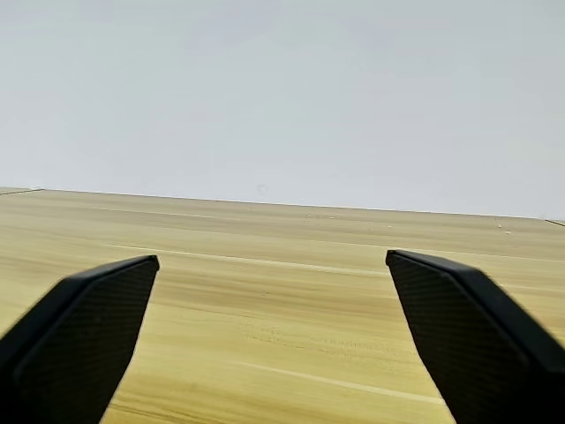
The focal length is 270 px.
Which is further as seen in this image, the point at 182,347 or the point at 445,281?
the point at 182,347

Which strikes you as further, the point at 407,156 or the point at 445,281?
the point at 407,156

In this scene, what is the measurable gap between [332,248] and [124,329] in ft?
1.173

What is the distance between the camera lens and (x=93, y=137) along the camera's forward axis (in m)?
0.726

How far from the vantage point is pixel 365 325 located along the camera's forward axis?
0.245 m

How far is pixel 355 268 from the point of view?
1.151 ft

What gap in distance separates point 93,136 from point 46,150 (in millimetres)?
164

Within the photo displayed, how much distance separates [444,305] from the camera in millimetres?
69

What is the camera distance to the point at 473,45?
0.483 metres

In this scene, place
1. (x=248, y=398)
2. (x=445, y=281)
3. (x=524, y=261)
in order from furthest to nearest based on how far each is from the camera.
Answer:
(x=524, y=261) → (x=248, y=398) → (x=445, y=281)

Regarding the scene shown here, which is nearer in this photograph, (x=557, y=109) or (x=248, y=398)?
(x=248, y=398)

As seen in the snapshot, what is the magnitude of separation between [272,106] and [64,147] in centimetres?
60.1

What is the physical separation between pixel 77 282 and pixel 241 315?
200 mm

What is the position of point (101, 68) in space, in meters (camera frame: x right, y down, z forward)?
(-0.448, -0.400, 0.663)

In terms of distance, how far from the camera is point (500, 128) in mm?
516

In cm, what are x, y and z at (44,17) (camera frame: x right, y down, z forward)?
(-58.2, -52.1, 63.4)

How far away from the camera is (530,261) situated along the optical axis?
1.281 feet

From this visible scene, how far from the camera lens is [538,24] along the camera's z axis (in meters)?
0.451

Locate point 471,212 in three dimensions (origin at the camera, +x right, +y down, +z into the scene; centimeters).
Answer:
(41.8, -3.8, 59.1)

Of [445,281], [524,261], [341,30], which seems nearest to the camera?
[445,281]

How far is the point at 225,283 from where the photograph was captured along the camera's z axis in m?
0.309

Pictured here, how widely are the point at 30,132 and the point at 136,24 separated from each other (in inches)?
17.38

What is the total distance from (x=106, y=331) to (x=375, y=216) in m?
0.576
